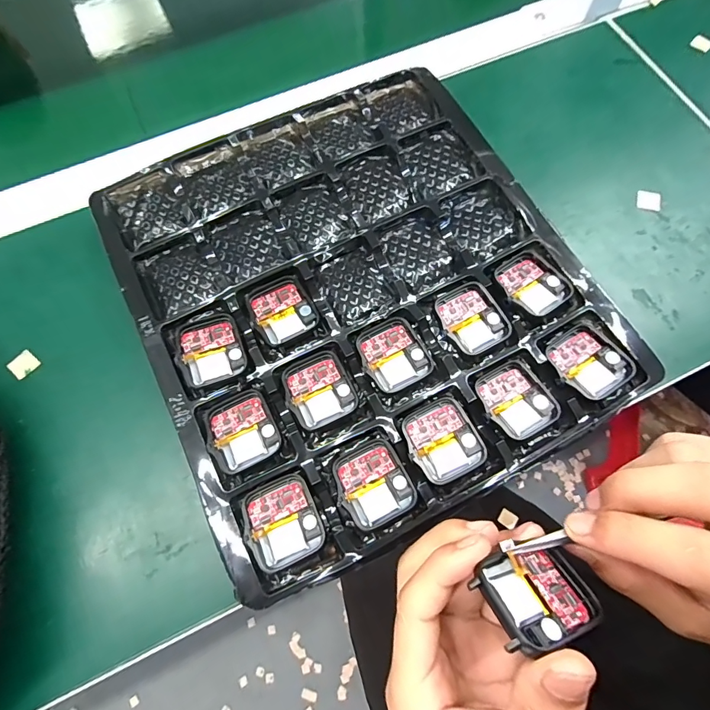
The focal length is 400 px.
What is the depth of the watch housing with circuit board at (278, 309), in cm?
25.1
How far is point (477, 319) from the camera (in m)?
0.244
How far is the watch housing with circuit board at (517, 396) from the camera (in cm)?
23.3
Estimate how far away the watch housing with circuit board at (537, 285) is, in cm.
25.4
